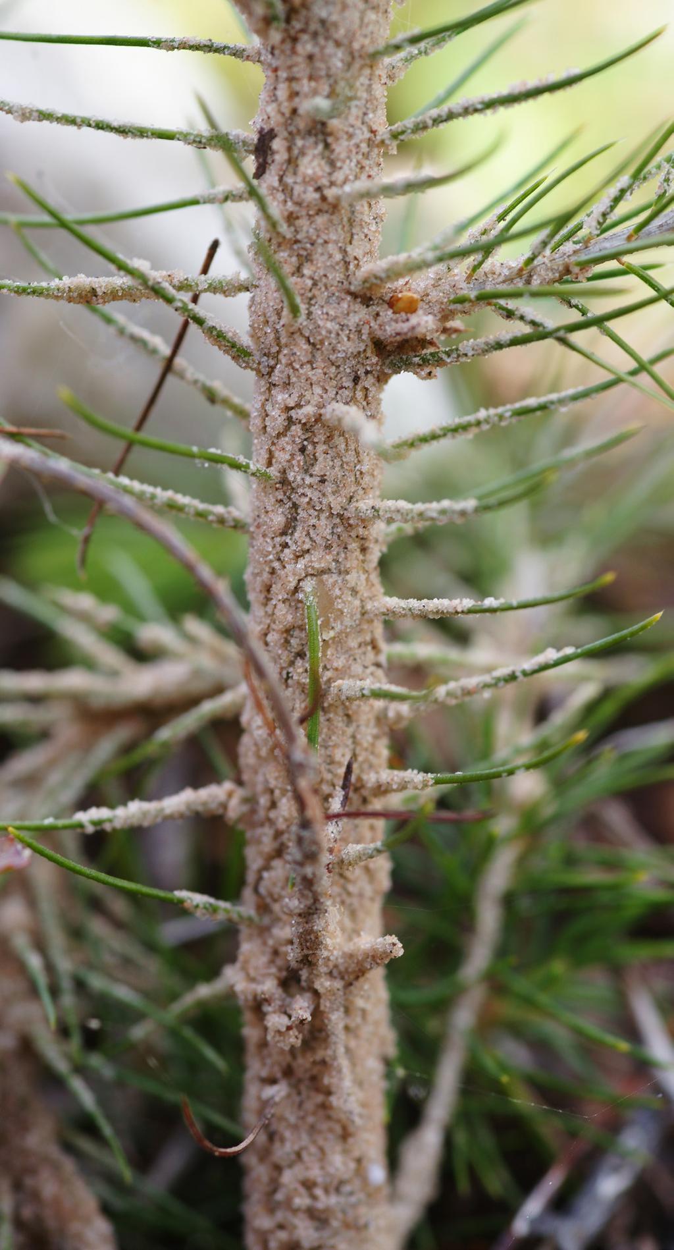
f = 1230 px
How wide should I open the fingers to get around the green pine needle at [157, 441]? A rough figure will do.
1mm

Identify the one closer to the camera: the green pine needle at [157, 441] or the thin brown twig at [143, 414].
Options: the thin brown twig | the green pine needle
the green pine needle

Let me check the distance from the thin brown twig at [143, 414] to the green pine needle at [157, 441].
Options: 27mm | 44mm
27mm

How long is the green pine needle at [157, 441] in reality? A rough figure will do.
18mm

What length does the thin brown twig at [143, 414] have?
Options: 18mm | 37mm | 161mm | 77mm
37mm

